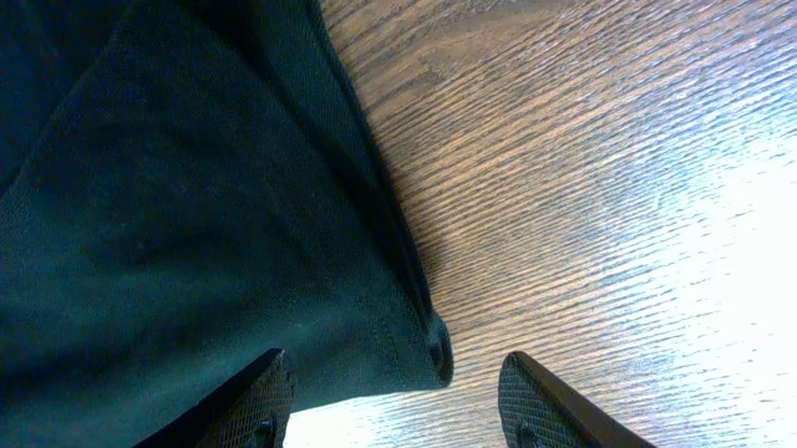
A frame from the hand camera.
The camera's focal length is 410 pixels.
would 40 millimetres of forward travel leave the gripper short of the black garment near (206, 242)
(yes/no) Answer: Yes.
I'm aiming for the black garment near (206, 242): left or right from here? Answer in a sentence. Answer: The side of the gripper that the black garment near (206, 242) is on is the left.
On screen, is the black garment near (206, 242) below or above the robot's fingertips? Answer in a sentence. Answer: In the photo, the black garment near (206, 242) is above the robot's fingertips.
